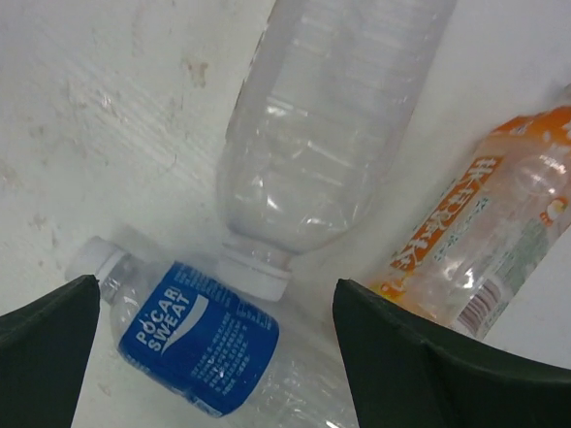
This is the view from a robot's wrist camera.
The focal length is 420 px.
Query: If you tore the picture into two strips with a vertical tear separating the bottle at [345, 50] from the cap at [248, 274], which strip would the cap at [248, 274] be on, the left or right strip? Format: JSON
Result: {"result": "left"}
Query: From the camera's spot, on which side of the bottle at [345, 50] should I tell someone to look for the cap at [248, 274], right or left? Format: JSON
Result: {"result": "left"}
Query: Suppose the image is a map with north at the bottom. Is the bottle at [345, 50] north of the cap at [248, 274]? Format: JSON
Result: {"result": "no"}
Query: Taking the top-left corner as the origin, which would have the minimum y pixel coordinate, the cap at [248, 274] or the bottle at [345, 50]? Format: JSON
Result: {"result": "the bottle"}
